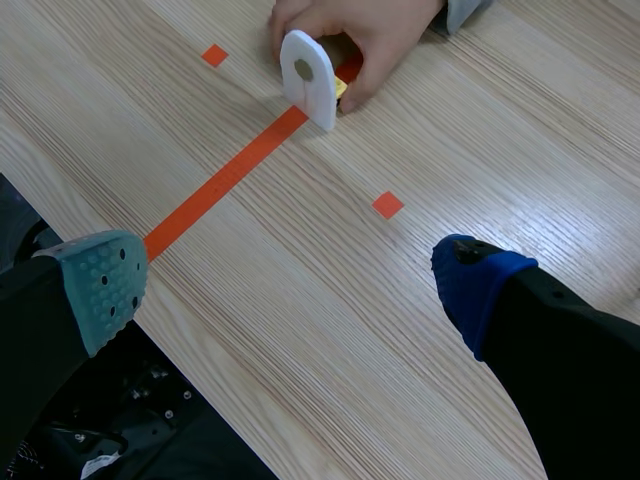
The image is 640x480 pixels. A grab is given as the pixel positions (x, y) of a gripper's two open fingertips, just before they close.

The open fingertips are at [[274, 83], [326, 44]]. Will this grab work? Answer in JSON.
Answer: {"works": true}

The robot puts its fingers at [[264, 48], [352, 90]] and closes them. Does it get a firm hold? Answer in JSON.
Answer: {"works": true}

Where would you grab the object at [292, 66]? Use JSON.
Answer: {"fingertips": [[272, 45], [343, 96]]}

